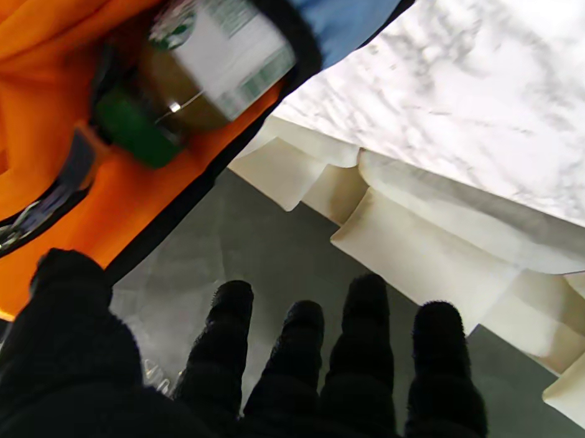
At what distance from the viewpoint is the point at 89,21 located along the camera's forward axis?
128 millimetres

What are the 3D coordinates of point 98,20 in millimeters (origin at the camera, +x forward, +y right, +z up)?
(128, -75, 77)

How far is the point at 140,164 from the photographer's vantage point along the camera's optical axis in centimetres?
15.5

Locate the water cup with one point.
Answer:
(215, 59)

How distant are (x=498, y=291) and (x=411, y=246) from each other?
155 millimetres

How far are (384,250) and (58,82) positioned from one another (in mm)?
623

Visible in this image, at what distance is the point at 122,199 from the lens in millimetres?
155

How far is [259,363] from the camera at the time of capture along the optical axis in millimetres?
659

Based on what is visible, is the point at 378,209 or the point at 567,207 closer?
the point at 567,207

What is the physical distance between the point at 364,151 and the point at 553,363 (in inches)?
19.19

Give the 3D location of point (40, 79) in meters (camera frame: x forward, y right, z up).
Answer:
(0.135, -0.104, 0.058)

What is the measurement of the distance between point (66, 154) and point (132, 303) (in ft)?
2.782

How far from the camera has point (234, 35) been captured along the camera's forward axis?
0.126 meters

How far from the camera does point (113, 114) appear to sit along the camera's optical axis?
0.457ft

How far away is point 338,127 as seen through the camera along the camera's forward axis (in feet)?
1.729

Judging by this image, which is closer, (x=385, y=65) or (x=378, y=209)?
(x=385, y=65)

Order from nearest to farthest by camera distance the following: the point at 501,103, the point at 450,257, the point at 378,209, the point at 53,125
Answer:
the point at 53,125, the point at 501,103, the point at 450,257, the point at 378,209

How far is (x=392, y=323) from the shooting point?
627mm
